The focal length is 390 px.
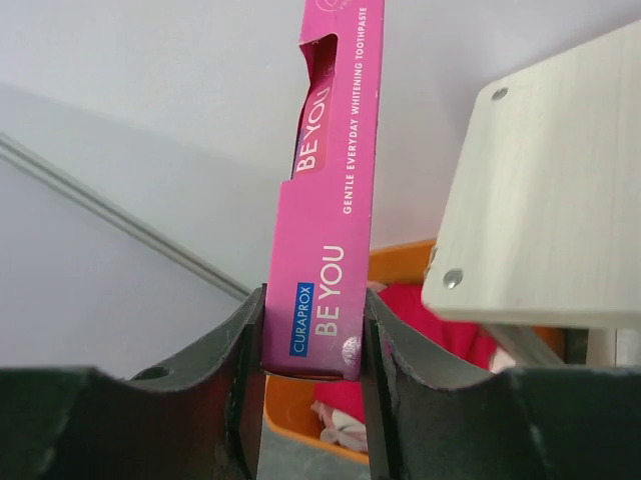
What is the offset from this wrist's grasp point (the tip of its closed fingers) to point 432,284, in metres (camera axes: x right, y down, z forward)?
(0.070, 0.005, 0.085)

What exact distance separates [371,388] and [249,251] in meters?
0.662

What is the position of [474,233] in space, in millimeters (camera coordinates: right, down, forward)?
(92, -4, 231)

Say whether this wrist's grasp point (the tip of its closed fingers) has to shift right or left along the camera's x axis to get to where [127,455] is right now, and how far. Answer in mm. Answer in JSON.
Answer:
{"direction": "left", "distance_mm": 19}

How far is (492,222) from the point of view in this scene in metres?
0.226

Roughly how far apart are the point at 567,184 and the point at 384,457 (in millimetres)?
184

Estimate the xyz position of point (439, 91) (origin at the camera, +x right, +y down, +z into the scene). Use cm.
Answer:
(10.2, -12.7, 33.1)

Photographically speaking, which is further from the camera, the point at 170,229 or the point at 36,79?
the point at 170,229

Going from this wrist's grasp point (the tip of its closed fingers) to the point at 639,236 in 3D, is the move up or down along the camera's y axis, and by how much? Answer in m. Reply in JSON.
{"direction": "up", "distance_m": 0.023}

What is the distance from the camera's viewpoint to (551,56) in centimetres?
27.7

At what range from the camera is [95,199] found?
739mm

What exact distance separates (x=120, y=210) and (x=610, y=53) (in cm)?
77.3

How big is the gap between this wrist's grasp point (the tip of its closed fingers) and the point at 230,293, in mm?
794

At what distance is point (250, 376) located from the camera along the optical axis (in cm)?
9.8

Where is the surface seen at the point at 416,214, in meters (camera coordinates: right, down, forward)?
(0.121, -0.033, 0.487)

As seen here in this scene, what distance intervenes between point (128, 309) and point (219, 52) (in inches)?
22.86

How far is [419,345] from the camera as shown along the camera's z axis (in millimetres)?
89

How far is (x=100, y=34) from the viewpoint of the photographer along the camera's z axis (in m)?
0.403

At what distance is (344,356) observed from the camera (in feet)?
0.378

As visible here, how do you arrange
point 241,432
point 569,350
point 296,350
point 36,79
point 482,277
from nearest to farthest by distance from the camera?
point 241,432 → point 296,350 → point 482,277 → point 569,350 → point 36,79

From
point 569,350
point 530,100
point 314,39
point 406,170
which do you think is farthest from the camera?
point 569,350

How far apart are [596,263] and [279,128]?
33.9 centimetres

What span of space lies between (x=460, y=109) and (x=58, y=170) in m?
0.696

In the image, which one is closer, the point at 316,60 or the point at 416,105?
the point at 316,60

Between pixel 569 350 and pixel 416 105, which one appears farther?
pixel 569 350

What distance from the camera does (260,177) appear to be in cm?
52.6

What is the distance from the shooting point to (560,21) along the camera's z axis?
25.6 centimetres
